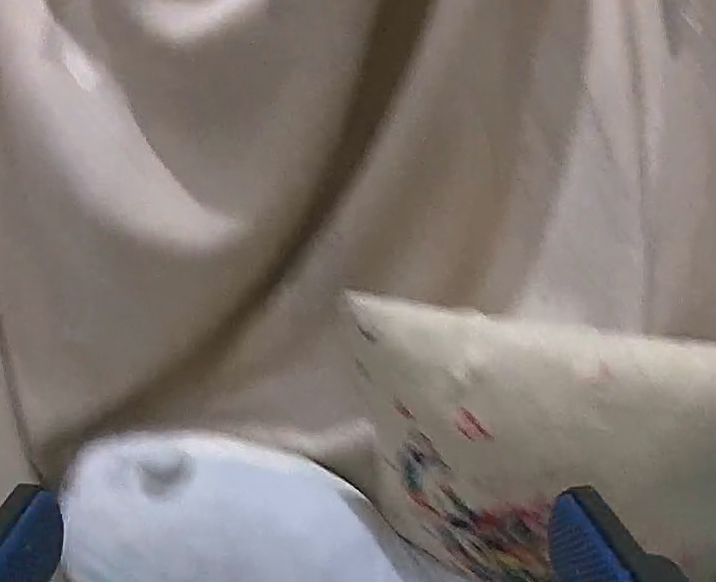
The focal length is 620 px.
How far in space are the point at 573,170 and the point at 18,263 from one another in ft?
1.918

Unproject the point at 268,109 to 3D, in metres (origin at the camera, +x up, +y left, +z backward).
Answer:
(0.156, 0.075, -0.511)

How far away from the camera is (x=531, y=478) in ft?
1.389

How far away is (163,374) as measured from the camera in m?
0.638

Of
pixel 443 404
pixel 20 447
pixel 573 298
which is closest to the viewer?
pixel 443 404

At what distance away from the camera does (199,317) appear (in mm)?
597

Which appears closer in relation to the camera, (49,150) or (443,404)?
(443,404)

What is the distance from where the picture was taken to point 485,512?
45.0 cm

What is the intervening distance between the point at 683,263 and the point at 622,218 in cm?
6.8

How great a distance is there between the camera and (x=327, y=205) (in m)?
0.563

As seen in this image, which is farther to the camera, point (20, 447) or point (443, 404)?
point (20, 447)

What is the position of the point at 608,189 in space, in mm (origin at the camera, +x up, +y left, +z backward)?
(91, -226, -517)

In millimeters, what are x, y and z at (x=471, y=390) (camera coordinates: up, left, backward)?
(-70, -82, -433)

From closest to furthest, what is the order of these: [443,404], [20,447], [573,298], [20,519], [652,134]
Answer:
1. [20,519]
2. [443,404]
3. [652,134]
4. [573,298]
5. [20,447]

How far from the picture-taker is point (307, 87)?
49.8 centimetres

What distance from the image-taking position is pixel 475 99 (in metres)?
0.507

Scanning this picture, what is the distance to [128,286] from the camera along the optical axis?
575 mm

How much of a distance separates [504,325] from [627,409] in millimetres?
110

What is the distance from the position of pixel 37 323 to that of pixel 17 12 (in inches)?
13.74

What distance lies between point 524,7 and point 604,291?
0.881 feet

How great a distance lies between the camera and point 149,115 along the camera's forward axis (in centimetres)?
55.5

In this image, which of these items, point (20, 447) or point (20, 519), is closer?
point (20, 519)

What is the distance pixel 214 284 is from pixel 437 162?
9.28 inches
